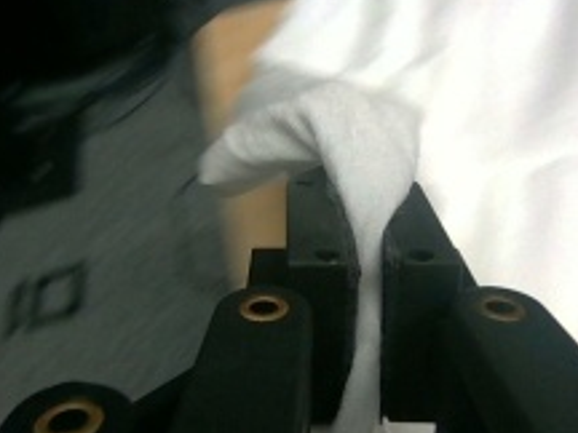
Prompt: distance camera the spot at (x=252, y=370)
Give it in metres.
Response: 0.063

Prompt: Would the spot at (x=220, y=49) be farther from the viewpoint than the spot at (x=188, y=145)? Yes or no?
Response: no

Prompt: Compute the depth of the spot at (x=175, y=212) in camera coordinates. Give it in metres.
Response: 1.175

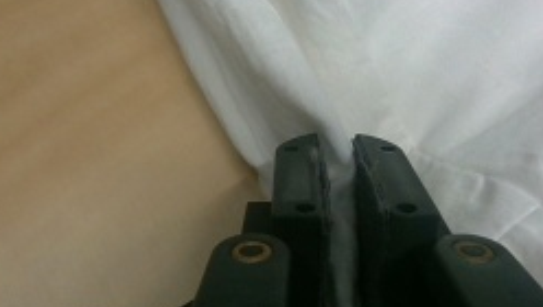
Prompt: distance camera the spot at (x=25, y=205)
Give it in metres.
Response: 0.124

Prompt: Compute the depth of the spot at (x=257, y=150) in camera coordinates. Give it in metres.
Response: 0.120

